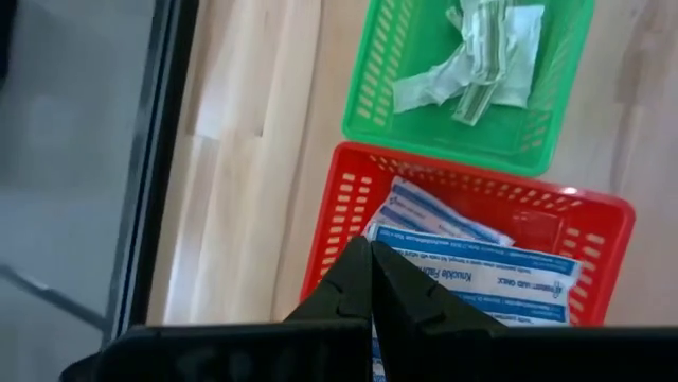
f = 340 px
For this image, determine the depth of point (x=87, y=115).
160.4 centimetres or so.

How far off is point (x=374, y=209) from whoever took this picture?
Looks like 25.5 centimetres.

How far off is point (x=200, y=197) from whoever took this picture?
Around 31.7 centimetres.

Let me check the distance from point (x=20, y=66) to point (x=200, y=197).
About 225.8 centimetres.

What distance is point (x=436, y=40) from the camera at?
Approximately 23.8 centimetres.

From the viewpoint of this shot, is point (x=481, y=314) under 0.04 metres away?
No.

